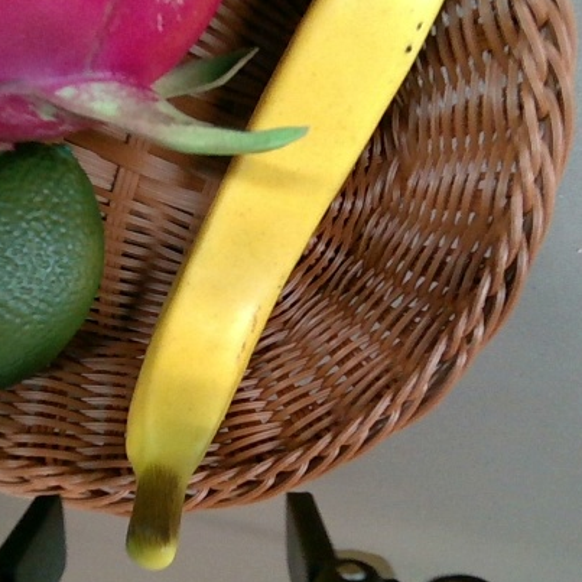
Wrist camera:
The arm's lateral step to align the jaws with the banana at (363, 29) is 2.0 in to the right.
